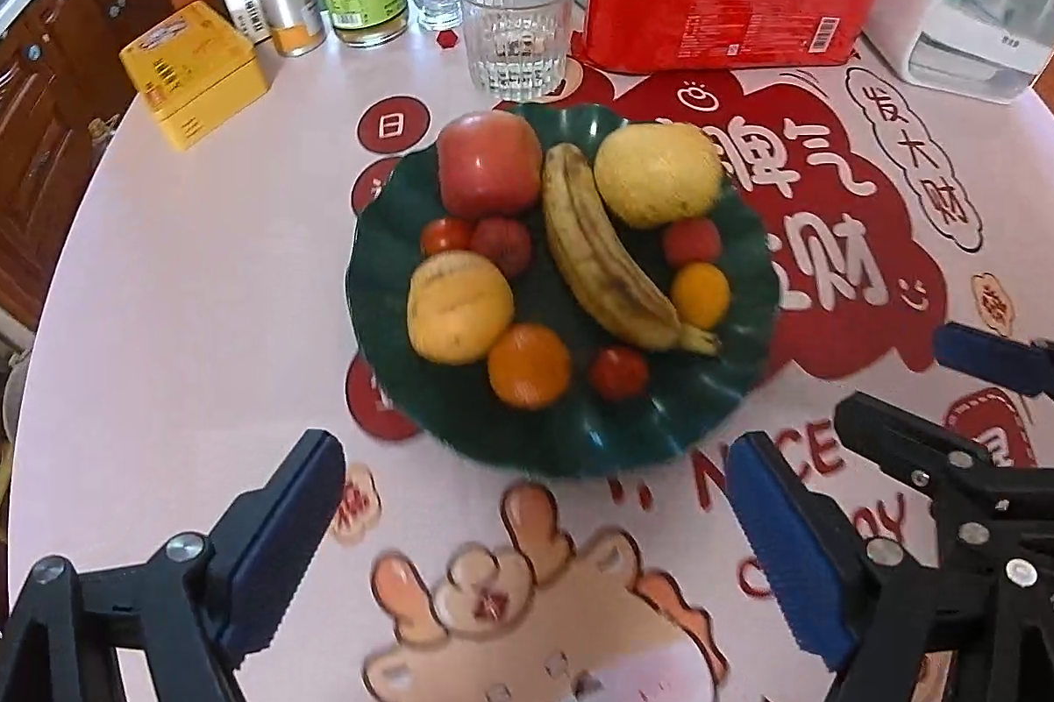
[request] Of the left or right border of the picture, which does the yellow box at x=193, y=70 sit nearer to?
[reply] left
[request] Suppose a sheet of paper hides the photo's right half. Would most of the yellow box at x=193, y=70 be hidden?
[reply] no
